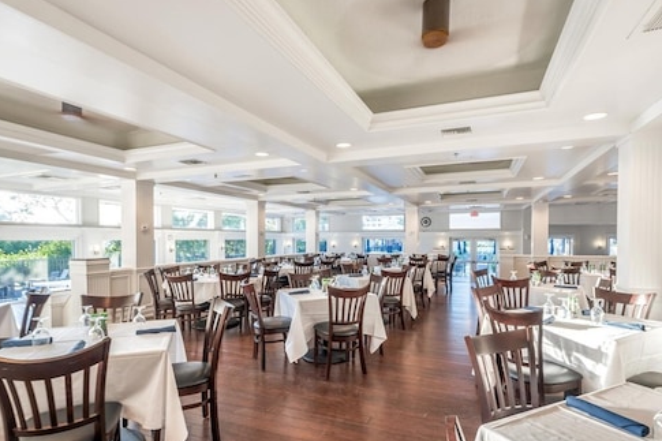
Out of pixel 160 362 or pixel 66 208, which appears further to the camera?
pixel 66 208

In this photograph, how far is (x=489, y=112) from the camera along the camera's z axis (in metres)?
3.73

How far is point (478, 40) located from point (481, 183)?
570 centimetres

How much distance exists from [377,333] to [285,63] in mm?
3117

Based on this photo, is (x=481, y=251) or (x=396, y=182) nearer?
(x=396, y=182)

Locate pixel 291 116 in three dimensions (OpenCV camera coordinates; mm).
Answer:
(-418, -1071, 3755)

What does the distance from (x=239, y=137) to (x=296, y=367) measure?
8.97 feet

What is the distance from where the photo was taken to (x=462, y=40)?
2928 mm

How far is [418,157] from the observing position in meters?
5.04

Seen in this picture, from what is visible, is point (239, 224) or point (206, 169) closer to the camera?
point (206, 169)

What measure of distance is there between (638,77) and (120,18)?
3.74 metres

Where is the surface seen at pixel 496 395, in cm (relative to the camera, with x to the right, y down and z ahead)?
(96, 102, 204)

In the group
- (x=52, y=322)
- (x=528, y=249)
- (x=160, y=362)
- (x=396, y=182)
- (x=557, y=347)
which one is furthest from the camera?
(x=528, y=249)

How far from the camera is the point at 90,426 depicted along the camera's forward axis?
1800 mm

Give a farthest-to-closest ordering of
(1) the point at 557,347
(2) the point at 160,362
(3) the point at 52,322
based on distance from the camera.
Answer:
(3) the point at 52,322, (1) the point at 557,347, (2) the point at 160,362

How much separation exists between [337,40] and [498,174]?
5509 mm

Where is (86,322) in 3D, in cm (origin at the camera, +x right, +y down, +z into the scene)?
(-198, 83, 278)

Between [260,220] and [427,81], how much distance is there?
7.23 meters

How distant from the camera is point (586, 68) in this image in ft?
8.95

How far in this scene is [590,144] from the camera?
14.6 feet

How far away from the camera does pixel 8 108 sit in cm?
422

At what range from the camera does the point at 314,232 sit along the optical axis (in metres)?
13.0

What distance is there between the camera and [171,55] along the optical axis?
8.32 feet
